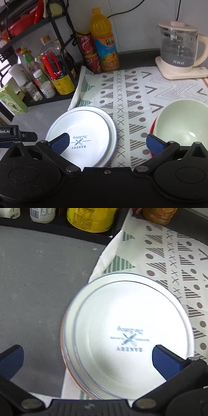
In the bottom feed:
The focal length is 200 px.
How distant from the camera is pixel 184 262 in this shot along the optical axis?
42.7 centimetres

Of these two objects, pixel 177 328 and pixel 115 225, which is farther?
pixel 115 225

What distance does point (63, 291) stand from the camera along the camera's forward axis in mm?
318

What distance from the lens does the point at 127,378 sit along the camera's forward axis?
0.261 metres

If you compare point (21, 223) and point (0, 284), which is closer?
point (0, 284)

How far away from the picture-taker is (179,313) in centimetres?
30.2

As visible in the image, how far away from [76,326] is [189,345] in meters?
0.175

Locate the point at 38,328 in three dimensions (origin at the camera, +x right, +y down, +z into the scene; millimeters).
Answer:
(-98, 25, 282)

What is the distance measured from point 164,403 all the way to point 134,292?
24.7cm

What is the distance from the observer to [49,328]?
0.287 metres

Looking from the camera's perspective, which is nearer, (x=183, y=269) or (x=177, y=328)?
(x=177, y=328)

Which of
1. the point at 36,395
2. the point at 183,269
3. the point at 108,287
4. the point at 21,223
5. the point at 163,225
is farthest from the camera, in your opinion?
the point at 163,225

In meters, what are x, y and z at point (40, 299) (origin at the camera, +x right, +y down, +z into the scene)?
(-0.101, -0.019, 0.301)

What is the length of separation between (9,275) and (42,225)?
4.90 inches

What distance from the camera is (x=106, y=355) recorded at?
0.879ft

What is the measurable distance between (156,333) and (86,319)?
116 millimetres

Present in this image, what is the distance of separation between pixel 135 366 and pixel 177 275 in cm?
23.1

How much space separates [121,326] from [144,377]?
8.3cm

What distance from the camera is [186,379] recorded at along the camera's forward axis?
0.081 metres

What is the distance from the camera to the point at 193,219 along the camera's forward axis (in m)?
0.487

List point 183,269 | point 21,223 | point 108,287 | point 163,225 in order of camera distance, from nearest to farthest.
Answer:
1. point 108,287
2. point 21,223
3. point 183,269
4. point 163,225

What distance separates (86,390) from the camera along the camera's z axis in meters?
0.226

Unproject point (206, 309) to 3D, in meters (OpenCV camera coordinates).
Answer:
(0.225, -0.002, 0.386)
